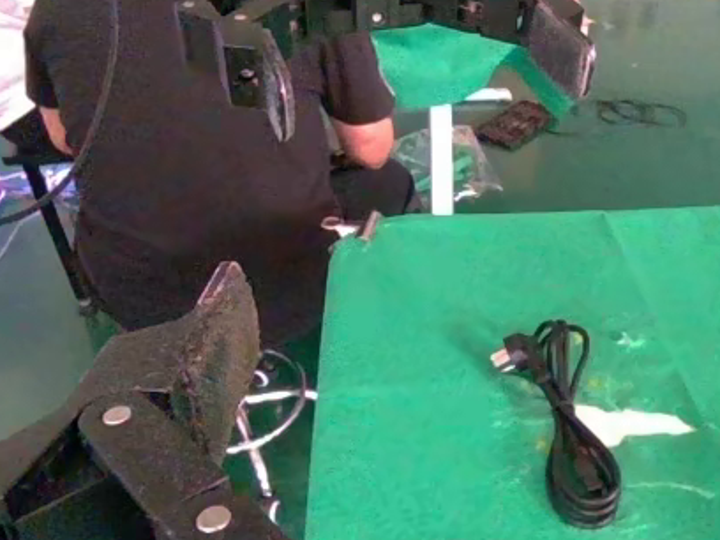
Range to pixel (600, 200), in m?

roughly 1.900 m

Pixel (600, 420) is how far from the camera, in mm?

roughly 662 mm

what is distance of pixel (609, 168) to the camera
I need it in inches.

roughly 79.0 in

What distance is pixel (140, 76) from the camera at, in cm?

roughly 85.5 cm

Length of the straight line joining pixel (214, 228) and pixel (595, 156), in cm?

roughly 142.4 cm

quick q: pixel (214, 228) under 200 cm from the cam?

yep

